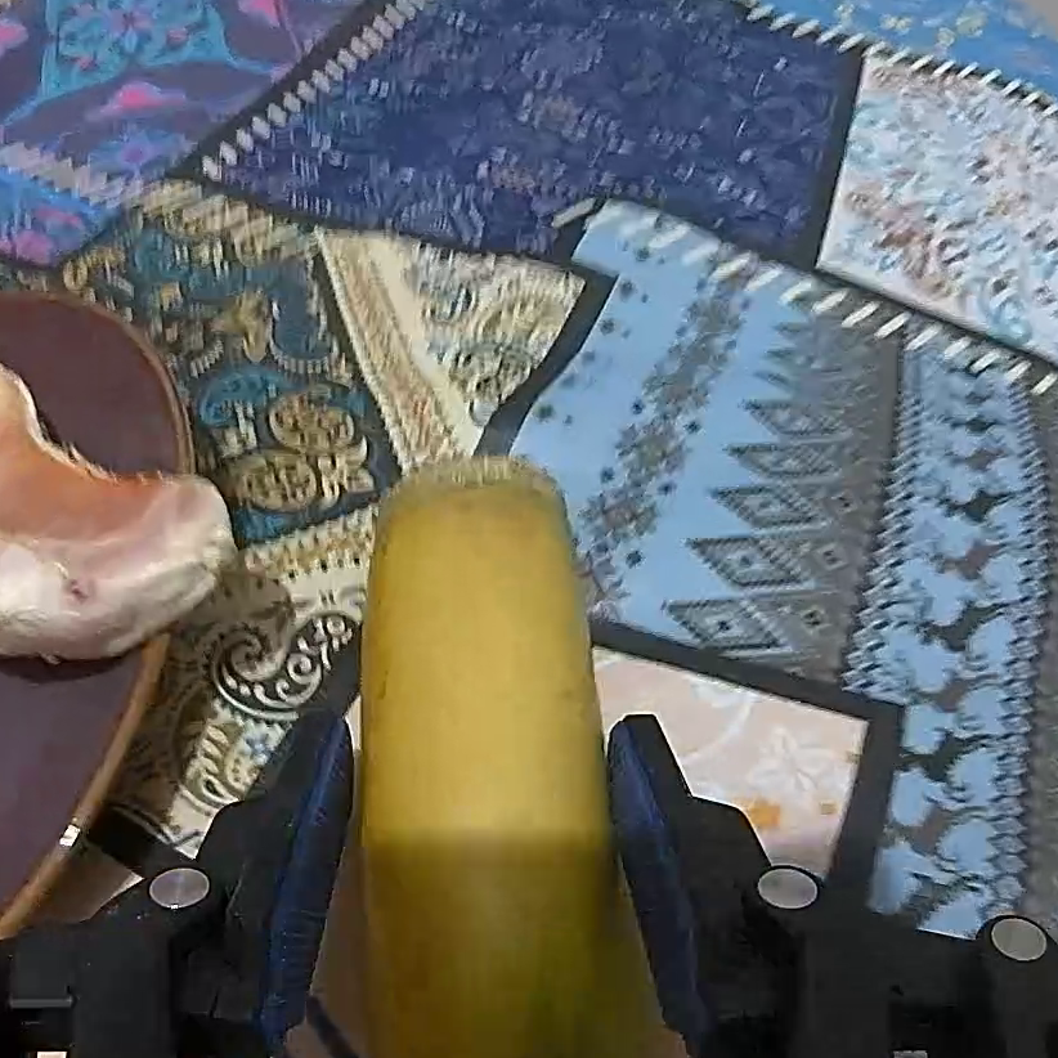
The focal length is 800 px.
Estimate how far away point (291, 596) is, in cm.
15.3
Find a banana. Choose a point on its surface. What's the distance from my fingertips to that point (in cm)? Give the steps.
Where the fingertips would meet: at (474, 766), depth ≈ 12.9 cm
Banana: at (480, 776), depth ≈ 9.6 cm
Ahead = object depth − fingertip depth = 9.6 − 12.9 = -3.3 cm
Right of the fingertips ≈ 0.0 cm
Down from the fingertips ≈ -0.8 cm
Total distance = √(ahead² + right² + down²) = √((-3.3)² + 0.0² + (-0.8)²) = 3.4 cm
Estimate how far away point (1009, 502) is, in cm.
15.0
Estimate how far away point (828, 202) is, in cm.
22.2
